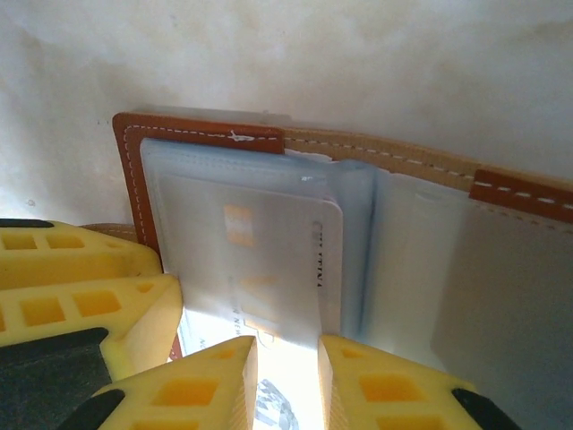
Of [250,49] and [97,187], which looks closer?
[250,49]

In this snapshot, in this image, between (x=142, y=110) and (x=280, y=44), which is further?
(x=142, y=110)

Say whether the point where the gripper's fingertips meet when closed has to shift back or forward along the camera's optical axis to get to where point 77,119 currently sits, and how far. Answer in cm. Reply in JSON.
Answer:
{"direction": "forward", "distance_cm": 2.6}

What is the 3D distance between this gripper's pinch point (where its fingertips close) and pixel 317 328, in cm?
1.1

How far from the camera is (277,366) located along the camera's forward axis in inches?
4.11

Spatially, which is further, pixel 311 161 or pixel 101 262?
pixel 101 262

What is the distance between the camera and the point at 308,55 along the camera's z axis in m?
0.076

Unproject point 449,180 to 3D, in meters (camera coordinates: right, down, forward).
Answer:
(0.031, -0.007, 0.067)

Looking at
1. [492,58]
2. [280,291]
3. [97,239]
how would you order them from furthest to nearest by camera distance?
1. [97,239]
2. [280,291]
3. [492,58]

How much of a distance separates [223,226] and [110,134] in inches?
2.20

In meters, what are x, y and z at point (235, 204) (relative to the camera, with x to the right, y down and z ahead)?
(-0.013, -0.004, 0.088)

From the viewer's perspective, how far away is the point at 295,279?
0.087m

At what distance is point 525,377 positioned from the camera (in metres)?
0.068

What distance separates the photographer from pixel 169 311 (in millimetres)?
105

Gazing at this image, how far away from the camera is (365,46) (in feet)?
0.231

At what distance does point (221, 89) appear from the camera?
0.090 m

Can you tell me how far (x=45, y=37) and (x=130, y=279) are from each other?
81 mm

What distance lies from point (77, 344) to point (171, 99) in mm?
66

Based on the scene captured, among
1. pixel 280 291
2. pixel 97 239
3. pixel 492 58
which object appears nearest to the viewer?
pixel 492 58

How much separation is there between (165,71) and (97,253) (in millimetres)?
58

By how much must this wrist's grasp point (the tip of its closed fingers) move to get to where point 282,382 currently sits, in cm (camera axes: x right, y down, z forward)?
(-0.2, 1.4, 1.3)

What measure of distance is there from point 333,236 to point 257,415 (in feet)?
0.261

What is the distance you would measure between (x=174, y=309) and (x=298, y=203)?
0.057 meters

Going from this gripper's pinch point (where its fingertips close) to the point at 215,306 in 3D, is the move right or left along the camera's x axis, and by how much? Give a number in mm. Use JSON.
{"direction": "left", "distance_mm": 22}

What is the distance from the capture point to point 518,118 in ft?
0.210

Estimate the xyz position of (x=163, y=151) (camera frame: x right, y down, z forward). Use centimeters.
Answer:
(-3.4, -1.9, 9.7)

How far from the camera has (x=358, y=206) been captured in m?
0.076
